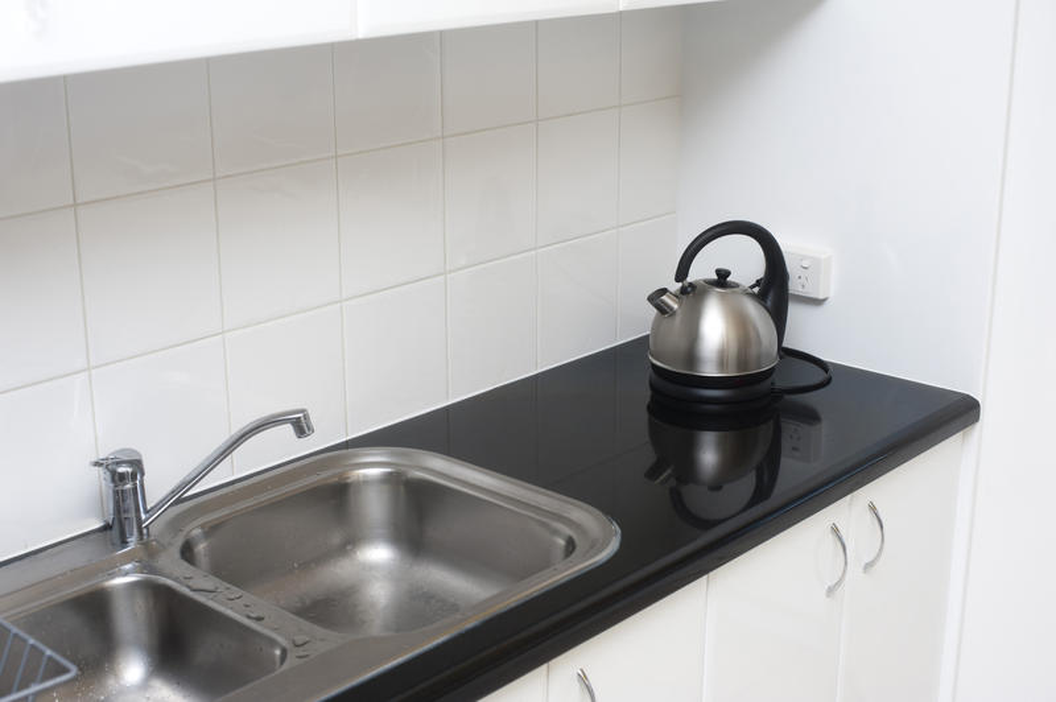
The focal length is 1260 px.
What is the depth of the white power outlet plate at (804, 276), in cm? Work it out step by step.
Opposite edges: (808, 246), (808, 299)
Actual size ≈ 9.4 cm
Size in pixels = 299 - 246 = 53 px
Distance from the camera = focal length · actual size / size in pixels = 1260 · 9.4 / 53 = 223.5 cm
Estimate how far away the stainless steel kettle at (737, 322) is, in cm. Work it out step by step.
Opposite edges: (740, 220), (740, 404)
Actual size ≈ 29.7 cm
Size in pixels = 404 - 220 = 184 px
Distance from the camera = focal length · actual size / size in pixels = 1260 · 29.7 / 184 = 203.4 cm
